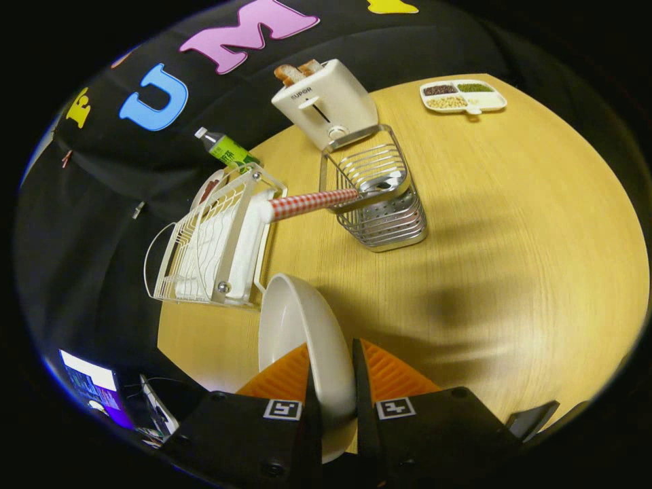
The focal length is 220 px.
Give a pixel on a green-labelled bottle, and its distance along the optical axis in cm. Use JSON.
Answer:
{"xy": [225, 149], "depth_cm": 43.1}

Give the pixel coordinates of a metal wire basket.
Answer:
(377, 193)

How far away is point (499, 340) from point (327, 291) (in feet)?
0.624

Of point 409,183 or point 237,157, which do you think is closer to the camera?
point 409,183

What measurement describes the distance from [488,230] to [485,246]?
21 mm

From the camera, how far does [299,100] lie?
0.889ft

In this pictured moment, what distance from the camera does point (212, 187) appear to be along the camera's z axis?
0.663m

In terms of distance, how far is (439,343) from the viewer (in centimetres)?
15.6

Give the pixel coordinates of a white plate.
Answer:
(296, 333)

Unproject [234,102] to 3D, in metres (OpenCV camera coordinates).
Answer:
(-0.300, -0.524, 0.523)

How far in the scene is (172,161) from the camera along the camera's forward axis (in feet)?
2.392

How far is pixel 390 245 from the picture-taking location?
219 mm

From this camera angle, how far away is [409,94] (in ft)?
1.233

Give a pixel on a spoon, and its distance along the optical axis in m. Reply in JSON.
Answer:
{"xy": [333, 197], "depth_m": 0.153}

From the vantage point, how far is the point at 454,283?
17.5 centimetres

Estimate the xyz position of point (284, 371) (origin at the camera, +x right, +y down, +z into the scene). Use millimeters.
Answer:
(-22, 73, 94)

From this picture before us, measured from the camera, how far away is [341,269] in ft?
0.829

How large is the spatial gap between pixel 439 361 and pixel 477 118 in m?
0.405

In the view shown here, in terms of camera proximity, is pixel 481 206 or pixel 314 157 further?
pixel 314 157

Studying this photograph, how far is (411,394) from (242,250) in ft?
1.198

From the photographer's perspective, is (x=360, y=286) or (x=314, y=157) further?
(x=314, y=157)

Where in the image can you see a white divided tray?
(462, 95)

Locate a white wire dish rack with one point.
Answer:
(214, 244)
